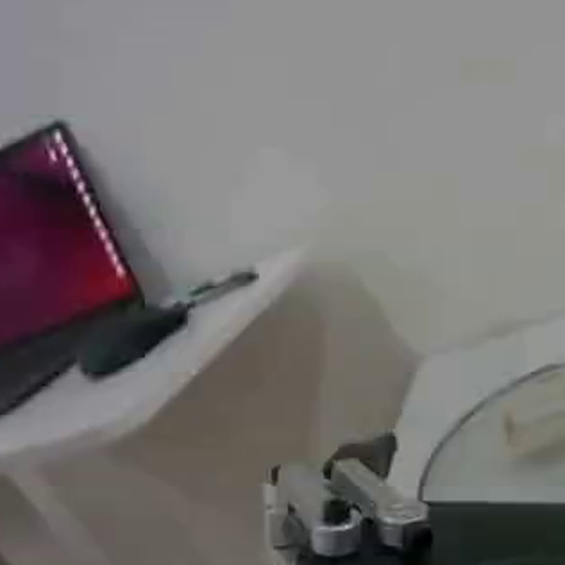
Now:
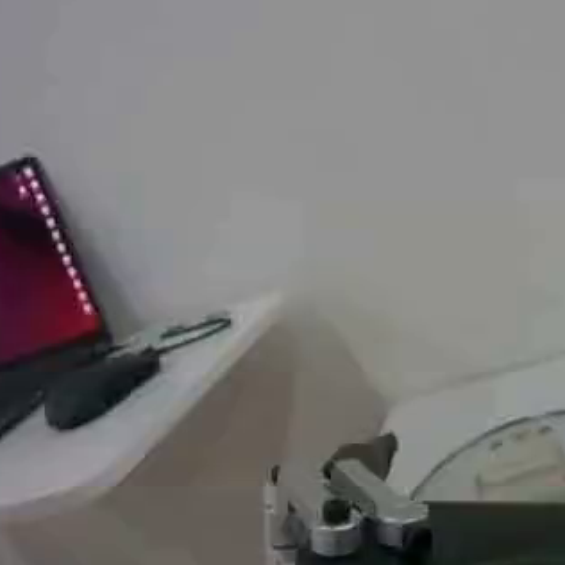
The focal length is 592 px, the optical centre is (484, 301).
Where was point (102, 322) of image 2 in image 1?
[135, 284]
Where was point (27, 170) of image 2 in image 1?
[57, 135]
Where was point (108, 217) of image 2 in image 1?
[134, 179]
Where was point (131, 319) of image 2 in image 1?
[163, 280]
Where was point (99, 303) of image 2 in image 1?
[131, 265]
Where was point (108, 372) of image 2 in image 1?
[137, 322]
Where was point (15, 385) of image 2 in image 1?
[54, 345]
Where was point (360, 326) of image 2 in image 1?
[386, 281]
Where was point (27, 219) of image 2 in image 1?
[58, 184]
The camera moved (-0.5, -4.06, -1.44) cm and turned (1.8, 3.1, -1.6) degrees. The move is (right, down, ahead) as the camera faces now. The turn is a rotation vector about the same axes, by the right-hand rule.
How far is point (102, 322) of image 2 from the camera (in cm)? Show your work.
In image 1: (135, 284)
Lens distortion: small
Without the rotation = (135, 284) rotated by (-1.8, -3.1, 1.6) degrees = (91, 292)
Parallax in y = 292 - 322 = -30 px
Pixels from centre = 292 - 301 = -9 px
Depth = (focal length * move down - pixels from centre * move ahead) / parallax = (592 * (-4.06) - (-9) * (-1.44)) / (-30) = (-2403.52 - 12.96) / (-30) = -2416.48 / (-30) = 80.5 cm
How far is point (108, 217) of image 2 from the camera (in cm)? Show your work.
In image 1: (134, 179)
Lens distortion: small
Without the rotation = (134, 179) rotated by (-1.8, -3.1, 1.6) degrees = (95, 184)
Parallax in y = 184 - 217 = -33 px
Pixels from centre = 184 - 301 = -117 px
Depth = (focal length * move down - pixels from centre * move ahead) / parallax = (592 * (-4.06) - (-117) * (-1.44)) / (-33) = (-2403.52 - 168.48) / (-33) = -2572 / (-33) = 77.9 cm
